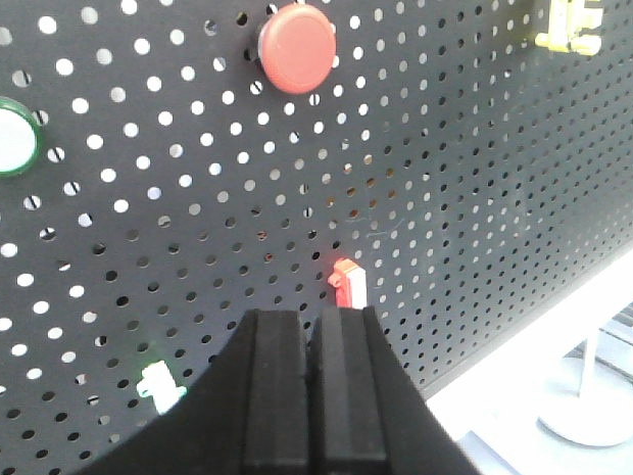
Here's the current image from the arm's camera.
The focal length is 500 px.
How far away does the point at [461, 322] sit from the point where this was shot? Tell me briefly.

Roughly 422 mm.

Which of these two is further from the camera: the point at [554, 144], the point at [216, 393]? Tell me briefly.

Farther: the point at [554, 144]

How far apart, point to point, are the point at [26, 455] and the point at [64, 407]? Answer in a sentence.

I get 30 mm.

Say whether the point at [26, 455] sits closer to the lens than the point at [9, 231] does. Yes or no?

No

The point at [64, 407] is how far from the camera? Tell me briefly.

250 mm.

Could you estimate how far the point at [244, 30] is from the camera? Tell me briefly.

Roughly 228 mm from the viewpoint.

